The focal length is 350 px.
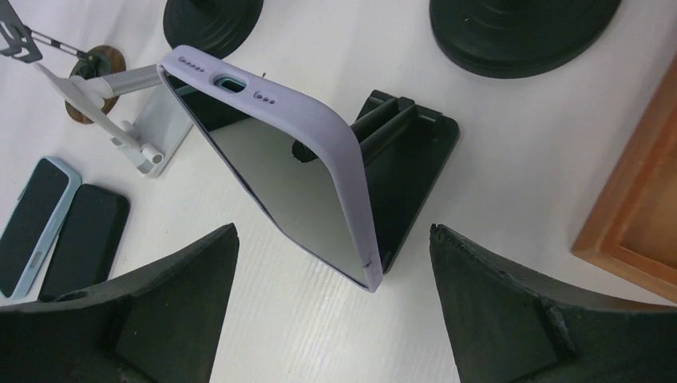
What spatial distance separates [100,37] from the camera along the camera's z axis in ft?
1.335

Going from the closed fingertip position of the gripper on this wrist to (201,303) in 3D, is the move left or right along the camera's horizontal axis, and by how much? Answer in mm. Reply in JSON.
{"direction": "left", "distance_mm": 41}

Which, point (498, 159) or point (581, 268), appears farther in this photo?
point (498, 159)

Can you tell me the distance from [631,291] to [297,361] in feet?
0.663

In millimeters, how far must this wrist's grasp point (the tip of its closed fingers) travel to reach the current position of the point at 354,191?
51

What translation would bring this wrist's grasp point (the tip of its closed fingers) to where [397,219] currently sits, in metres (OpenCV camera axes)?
(0.041, 0.001, 0.077)

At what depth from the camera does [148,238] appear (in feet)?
1.036

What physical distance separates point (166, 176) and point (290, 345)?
0.193 metres

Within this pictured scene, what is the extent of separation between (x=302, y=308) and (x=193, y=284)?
153 millimetres

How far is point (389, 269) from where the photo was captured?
226 mm

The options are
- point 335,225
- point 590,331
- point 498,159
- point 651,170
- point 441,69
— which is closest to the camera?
point 590,331

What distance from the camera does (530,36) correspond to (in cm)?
21.1

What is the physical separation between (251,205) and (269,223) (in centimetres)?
2.3

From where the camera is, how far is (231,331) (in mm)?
263

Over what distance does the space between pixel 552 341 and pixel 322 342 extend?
0.192 meters

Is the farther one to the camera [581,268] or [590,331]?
[581,268]

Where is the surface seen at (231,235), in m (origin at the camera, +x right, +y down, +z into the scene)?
(-0.042, 0.017, 0.138)

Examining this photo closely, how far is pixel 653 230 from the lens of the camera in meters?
0.177

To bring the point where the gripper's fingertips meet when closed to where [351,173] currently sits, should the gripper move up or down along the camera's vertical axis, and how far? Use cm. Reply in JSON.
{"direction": "up", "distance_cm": 2.2}

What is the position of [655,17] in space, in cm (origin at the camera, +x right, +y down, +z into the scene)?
(18.2, -10.0, 19.7)

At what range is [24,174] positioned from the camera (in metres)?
0.414

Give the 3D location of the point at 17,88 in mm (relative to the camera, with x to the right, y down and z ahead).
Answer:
(-425, -140, 457)

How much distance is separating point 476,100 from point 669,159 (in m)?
0.104

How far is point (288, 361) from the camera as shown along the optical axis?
0.241 metres

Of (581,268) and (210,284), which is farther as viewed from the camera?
(581,268)

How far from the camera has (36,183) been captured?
380mm

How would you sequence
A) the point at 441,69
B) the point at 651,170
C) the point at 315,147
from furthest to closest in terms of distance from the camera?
the point at 441,69
the point at 651,170
the point at 315,147
